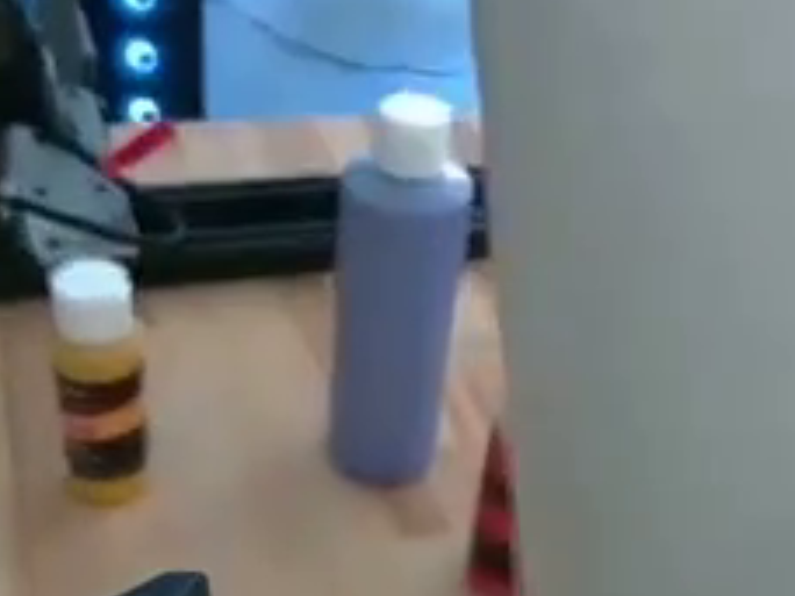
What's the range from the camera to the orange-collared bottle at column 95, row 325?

approx. 41.1 centimeters

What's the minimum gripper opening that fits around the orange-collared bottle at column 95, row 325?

approx. 3.0 centimeters

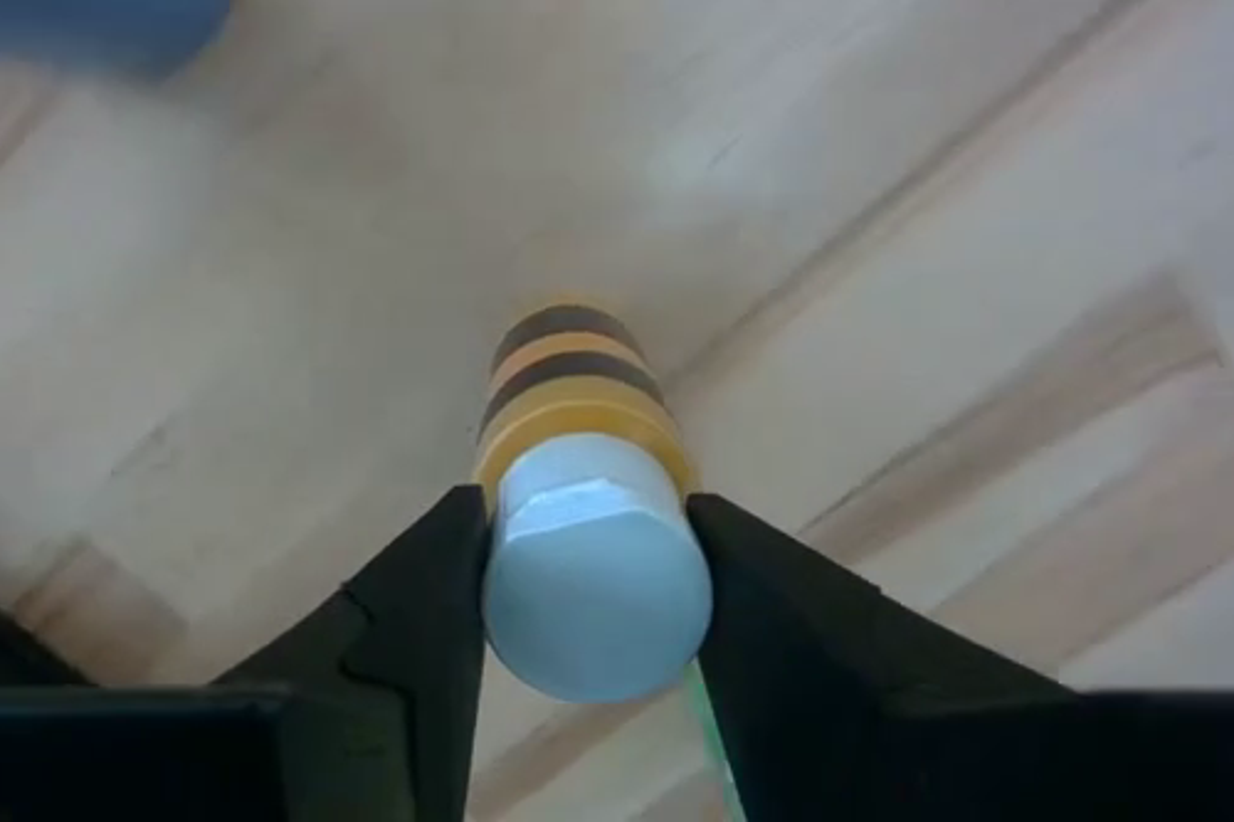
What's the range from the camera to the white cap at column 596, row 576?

approx. 8.9 centimeters

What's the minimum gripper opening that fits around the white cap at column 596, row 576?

approx. 2.4 centimeters

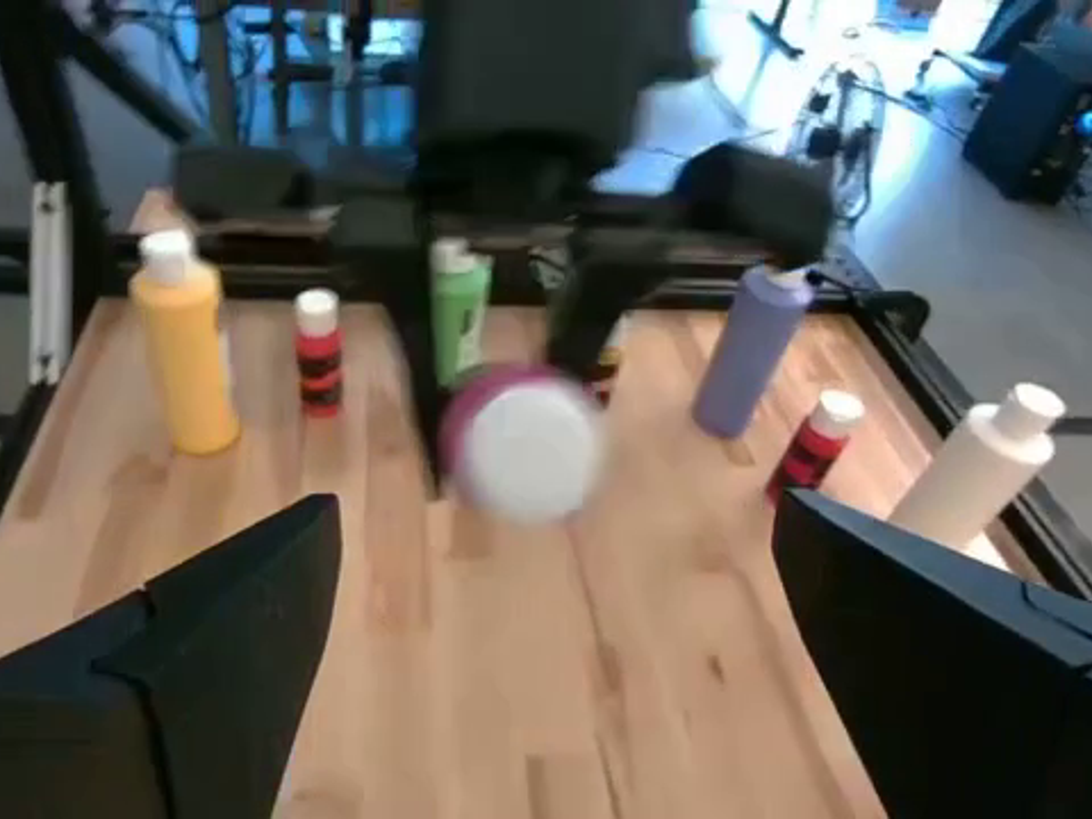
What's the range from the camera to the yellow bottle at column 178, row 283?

approx. 44.1 centimeters

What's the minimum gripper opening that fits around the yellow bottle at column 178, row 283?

approx. 4.3 centimeters

